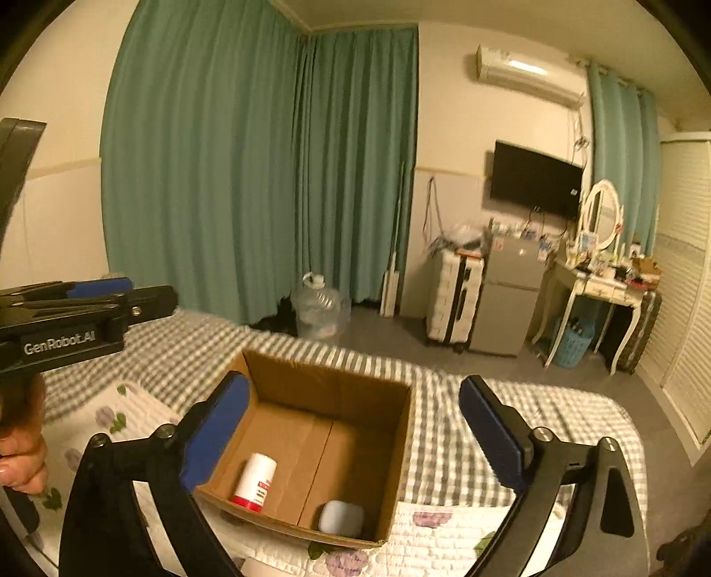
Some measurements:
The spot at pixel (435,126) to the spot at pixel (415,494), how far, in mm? 2037
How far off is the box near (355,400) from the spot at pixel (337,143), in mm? 2030
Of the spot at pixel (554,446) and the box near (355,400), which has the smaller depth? spot at pixel (554,446)
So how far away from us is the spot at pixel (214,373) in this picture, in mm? 415
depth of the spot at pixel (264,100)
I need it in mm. 1345
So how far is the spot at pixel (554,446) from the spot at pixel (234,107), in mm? 1708
